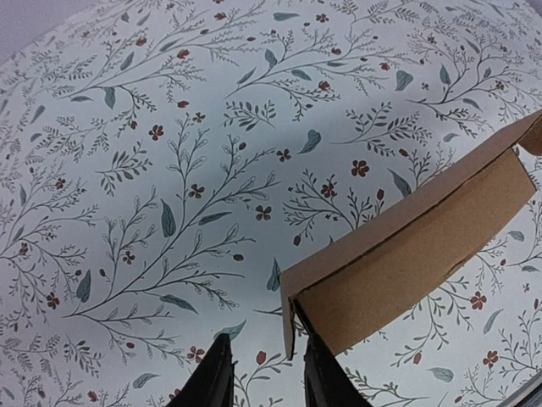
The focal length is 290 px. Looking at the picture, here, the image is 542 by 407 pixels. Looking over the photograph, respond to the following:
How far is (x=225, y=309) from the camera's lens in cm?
22.1

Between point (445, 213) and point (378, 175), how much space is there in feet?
0.357

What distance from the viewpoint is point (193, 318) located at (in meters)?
0.220

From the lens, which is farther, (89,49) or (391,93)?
(89,49)

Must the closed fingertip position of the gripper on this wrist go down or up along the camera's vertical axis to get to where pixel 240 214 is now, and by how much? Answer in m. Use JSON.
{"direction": "up", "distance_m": 0.039}

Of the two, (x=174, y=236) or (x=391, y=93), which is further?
(x=391, y=93)

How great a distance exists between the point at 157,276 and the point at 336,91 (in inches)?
9.53

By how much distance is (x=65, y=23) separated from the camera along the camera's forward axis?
0.351 meters

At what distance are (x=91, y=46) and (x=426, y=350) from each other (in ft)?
1.762

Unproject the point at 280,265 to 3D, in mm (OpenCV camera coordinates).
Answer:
(10, 54, 228)

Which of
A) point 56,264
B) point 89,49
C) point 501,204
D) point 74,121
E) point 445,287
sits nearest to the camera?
point 501,204

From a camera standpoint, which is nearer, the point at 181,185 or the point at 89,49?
the point at 181,185

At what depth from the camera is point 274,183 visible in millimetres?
247

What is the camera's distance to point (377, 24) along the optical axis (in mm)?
296

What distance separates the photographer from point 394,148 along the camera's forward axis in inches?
9.82

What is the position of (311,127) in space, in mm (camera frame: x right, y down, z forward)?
(40, -66, 260)

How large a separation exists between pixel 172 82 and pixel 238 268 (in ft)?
0.679

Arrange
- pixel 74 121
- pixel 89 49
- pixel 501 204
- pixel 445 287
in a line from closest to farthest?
pixel 501 204
pixel 445 287
pixel 74 121
pixel 89 49

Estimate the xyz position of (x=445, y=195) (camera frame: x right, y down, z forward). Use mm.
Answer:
(97, -2, 138)

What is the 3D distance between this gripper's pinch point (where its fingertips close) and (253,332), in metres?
0.134

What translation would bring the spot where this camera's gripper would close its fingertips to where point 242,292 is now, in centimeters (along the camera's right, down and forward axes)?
(-2.1, 2.3, 13.1)

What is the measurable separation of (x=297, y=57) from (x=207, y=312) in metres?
0.266

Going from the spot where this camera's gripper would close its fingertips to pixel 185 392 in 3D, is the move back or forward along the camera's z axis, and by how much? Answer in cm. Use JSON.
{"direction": "back", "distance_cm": 3.4}

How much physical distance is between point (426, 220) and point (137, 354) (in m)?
0.248

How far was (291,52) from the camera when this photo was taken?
0.287 m

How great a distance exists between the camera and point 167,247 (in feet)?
0.779

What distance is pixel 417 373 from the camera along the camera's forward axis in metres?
0.194
